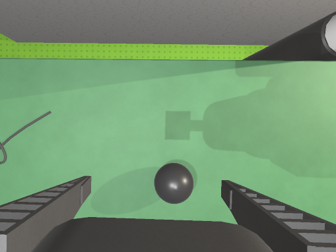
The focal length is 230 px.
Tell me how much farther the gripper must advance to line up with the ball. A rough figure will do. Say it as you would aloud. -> two hundred eleven millimetres
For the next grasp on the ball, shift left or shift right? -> right
